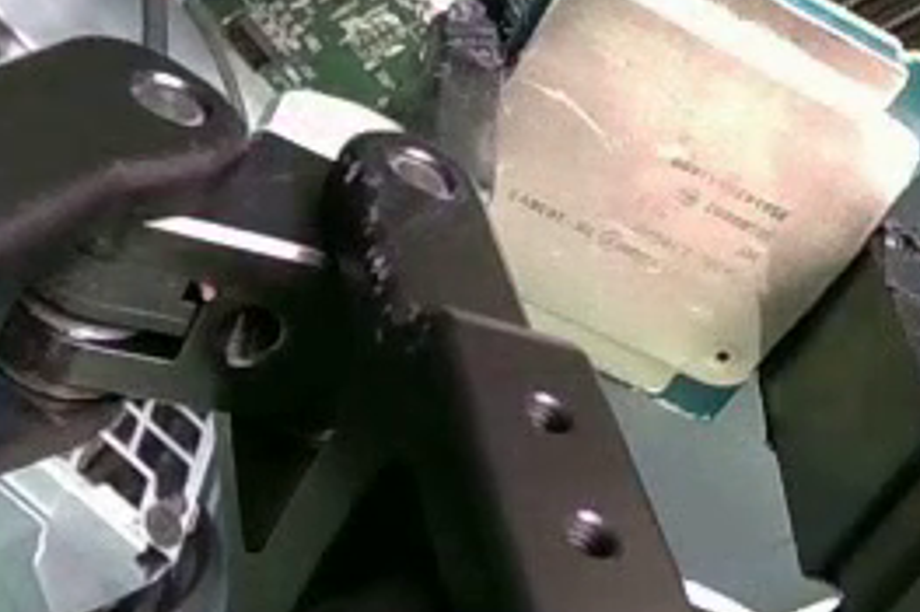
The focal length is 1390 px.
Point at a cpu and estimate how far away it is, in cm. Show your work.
Position in the image: (697, 190)
Edge pixels: (504, 64), (848, 260)
Size in the image = sqrt((848 - 504)**2 + (260 - 64)**2) = 396 px
True size ~ 4.3 cm
Distance from the camera = focal length * true size / size in the image = 1390 * 4.3 / 396 = 15.1 cm
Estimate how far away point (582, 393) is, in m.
0.091
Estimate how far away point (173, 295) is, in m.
0.106
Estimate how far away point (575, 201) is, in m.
0.145
